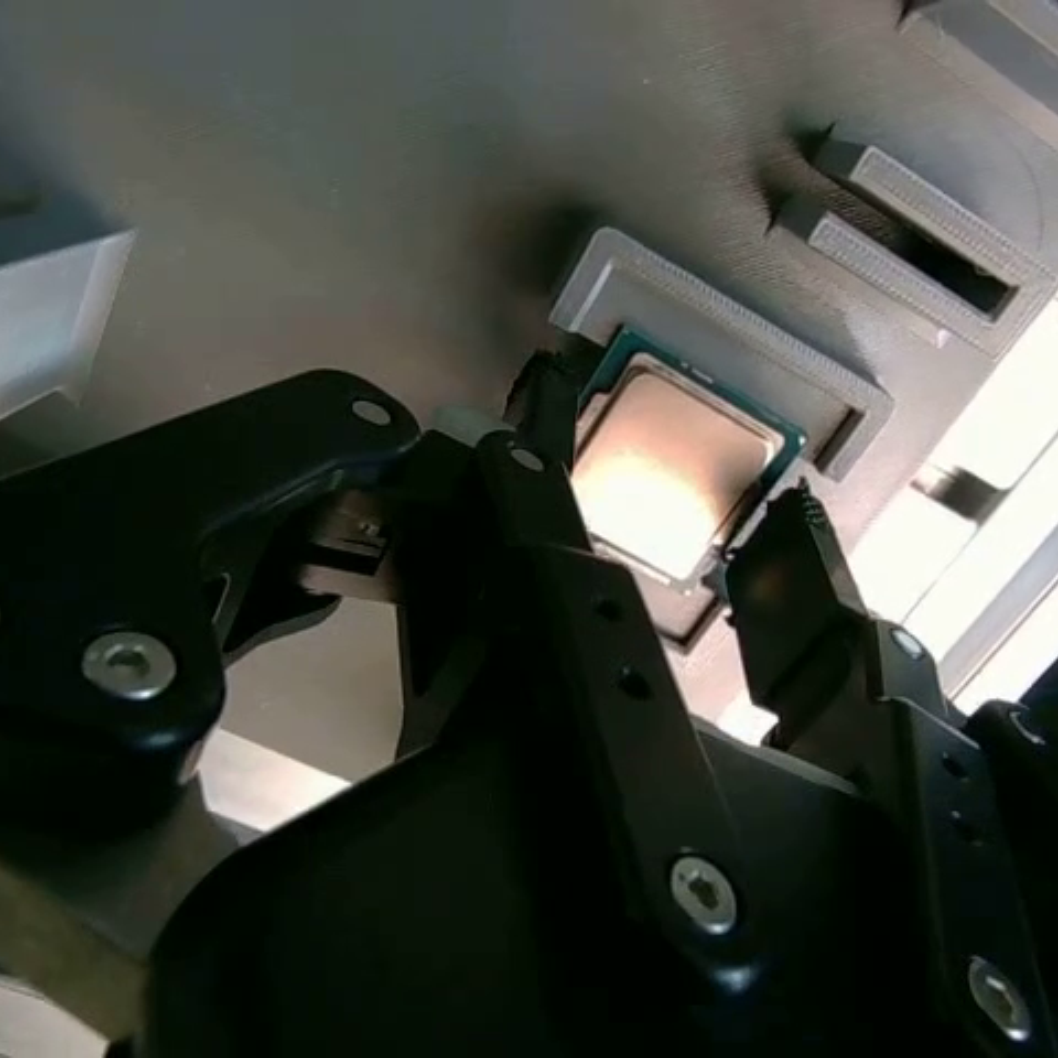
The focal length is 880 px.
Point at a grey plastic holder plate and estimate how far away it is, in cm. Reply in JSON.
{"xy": [620, 285], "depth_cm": 13.8}
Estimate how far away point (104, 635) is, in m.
0.067
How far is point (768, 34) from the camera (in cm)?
13.3
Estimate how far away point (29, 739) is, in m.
0.060
